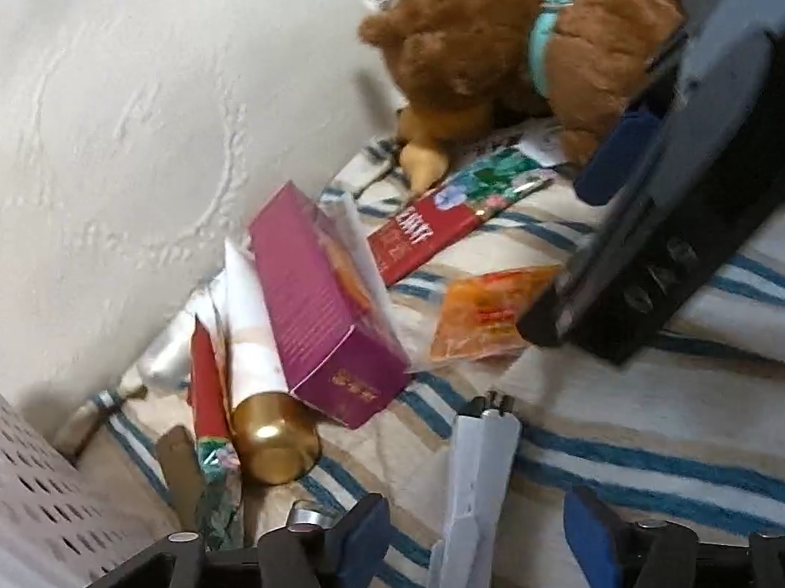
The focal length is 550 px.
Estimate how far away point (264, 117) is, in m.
0.336
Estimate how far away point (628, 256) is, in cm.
11.1
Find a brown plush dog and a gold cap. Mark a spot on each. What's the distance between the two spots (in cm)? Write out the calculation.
Brown plush dog: pixel (455, 41), depth ≈ 26.4 cm
Gold cap: pixel (276, 439), depth ≈ 20.6 cm
Offset in the image plane ≈ 22.1 cm
Depth offset = 26.4 − 20.6 = 5.8 cm
Distance = √(offset in the image plane² + depth offset²) = √(22.1² + 5.8²) = 22.8 cm
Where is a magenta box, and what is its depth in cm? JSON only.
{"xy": [345, 363], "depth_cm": 21.0}
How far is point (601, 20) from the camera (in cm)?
22.3
